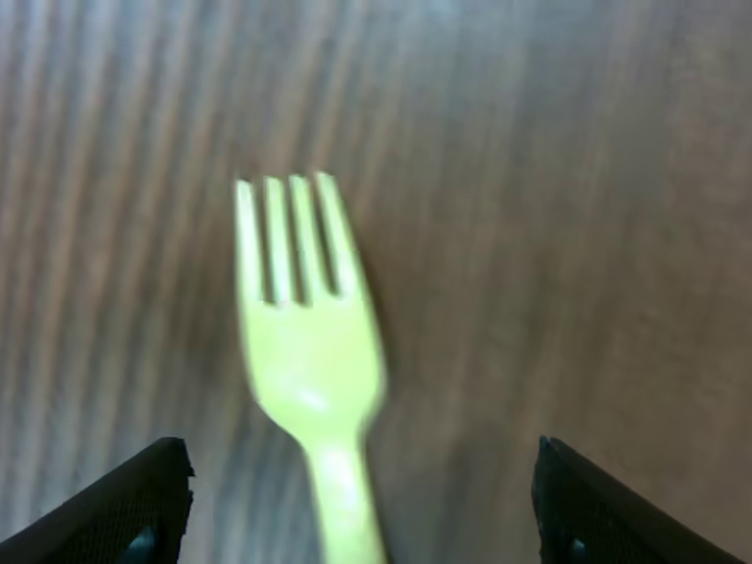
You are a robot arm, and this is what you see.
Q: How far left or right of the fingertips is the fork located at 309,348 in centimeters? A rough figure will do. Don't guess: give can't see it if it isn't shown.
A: 1 cm left
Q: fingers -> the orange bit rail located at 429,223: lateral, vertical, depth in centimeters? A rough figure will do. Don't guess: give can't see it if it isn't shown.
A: can't see it
